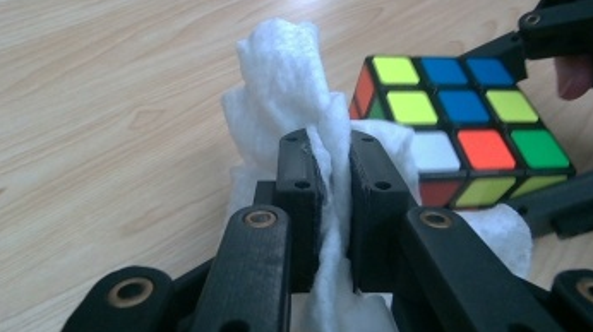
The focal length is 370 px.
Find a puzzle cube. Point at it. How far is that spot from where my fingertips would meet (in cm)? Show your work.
Where the fingertips would meet: pixel (323, 174), depth: about 11.4 cm
Puzzle cube: pixel (492, 156), depth: about 11.2 cm
Forward = object depth - fingertip depth = 11.2 - 11.4 = -0.2 cm
Right of the fingertips: about 5.1 cm
Down from the fingertips: about -0.5 cm
Straight-line distance = sqrt(forward^2 + right^2 + down^2) = sqrt((-0.2)^2 + 5.1^2 + (-0.5)^2) = 5.1 cm
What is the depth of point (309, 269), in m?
0.081
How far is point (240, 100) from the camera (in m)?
0.125
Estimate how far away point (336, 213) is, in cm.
8.8
